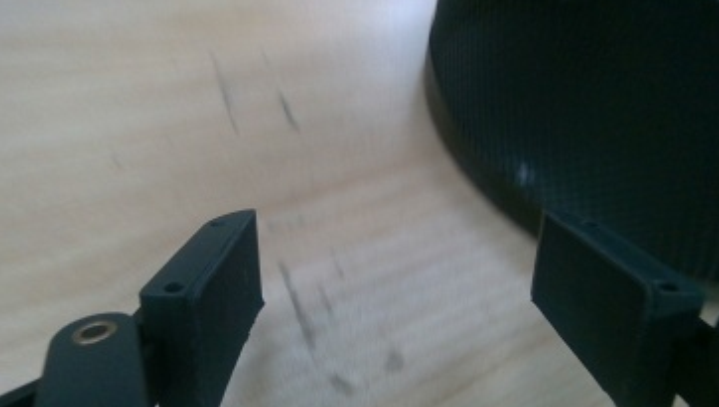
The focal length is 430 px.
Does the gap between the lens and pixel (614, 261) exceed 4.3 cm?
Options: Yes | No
Yes
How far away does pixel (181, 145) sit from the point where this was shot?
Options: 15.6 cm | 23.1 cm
15.6 cm
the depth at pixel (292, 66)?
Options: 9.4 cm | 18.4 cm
18.4 cm
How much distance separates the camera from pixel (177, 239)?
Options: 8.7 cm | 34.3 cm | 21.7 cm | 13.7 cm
13.7 cm
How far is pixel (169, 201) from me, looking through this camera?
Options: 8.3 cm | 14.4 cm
14.4 cm
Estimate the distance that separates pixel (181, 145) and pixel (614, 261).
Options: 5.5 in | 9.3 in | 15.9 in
5.5 in
